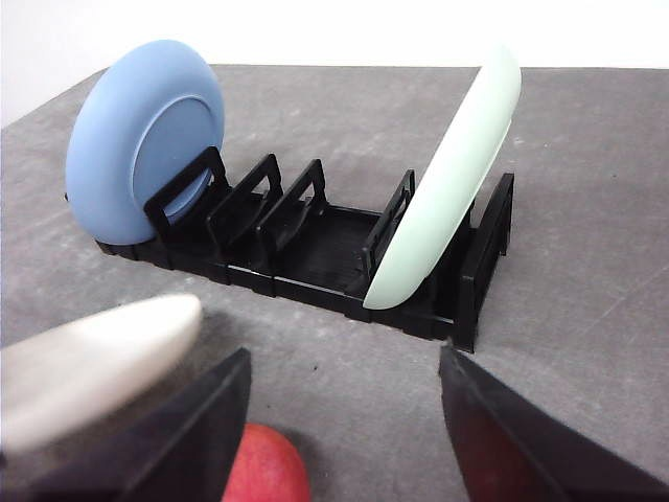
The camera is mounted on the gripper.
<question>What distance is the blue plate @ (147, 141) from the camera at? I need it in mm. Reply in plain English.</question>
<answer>Close to 406 mm.</answer>
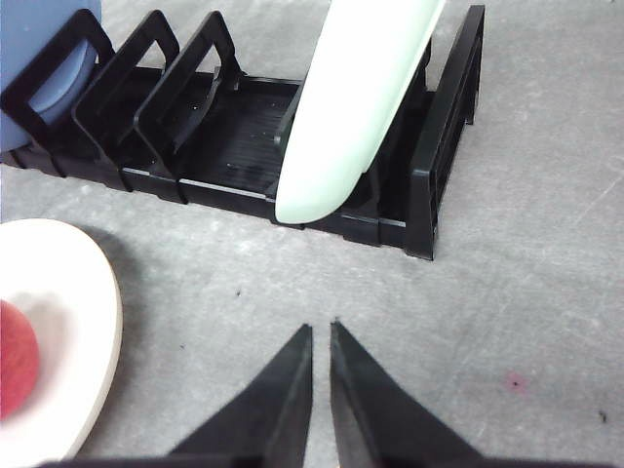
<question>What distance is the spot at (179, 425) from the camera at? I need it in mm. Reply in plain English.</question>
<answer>Close to 237 mm.</answer>
